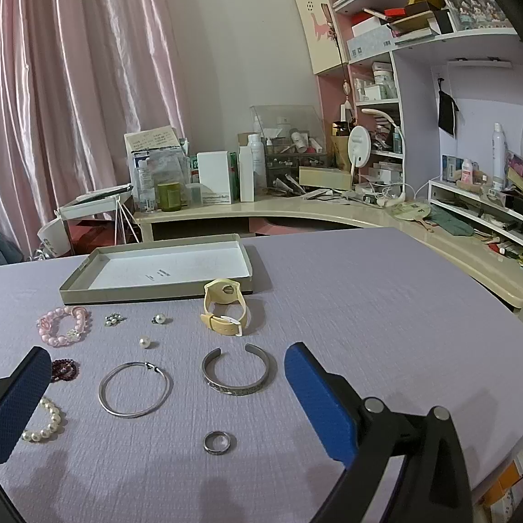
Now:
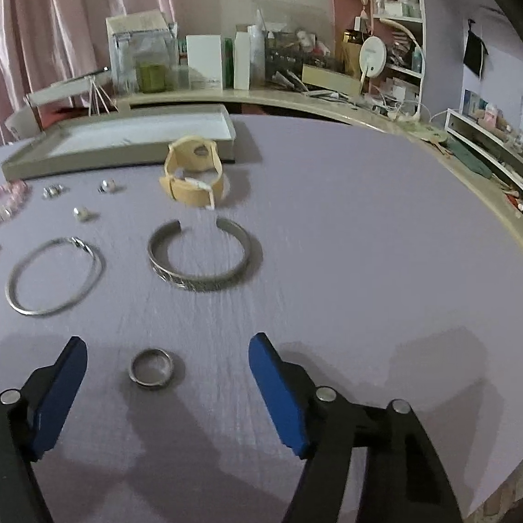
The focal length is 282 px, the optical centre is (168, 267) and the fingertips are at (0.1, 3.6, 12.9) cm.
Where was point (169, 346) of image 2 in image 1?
[225, 429]
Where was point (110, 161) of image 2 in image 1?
[155, 295]
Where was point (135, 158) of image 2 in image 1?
[176, 294]
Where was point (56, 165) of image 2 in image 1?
[111, 296]
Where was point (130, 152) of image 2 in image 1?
[171, 289]
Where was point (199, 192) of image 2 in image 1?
[231, 326]
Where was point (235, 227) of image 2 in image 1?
[258, 350]
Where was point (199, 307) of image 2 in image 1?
[240, 405]
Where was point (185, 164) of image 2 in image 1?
[216, 299]
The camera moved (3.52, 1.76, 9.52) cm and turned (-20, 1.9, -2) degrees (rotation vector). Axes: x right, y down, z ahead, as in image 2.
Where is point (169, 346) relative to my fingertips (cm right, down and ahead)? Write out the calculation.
In image 1: (225, 429)
Lens distortion: too large to triangulate
Depth by eye ≈ 13.8 cm
Right of the camera = (x - centre x) × depth / focal length = (169 - 168) × 13.8 / 282 = 0.0 cm
Down from the camera = (y - centre y) × depth / focal length = (346 - 267) × 13.8 / 282 = 3.9 cm
From the fingertips = (right, down, depth) - fingertips = (0.0, 3.9, 13.8) - (0.1, 3.6, 12.9) = (-0.1, 0.3, 0.9) cm
If I closed now, would that point be between the fingertips? maybe
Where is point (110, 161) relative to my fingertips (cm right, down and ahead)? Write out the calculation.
In image 1: (155, 295)
Lens distortion: too large to triangulate
Depth by eye ≈ 29.1 cm
Right of the camera ≈ -6.5 cm
Down from the camera ≈ -11.7 cm
From the fingertips = (right, down, depth) - fingertips = (-6.5, -11.7, 29.1) - (0.1, 3.6, 12.9) = (-6.6, -15.3, 16.2) cm
If I closed now, would that point be between the fingertips? no
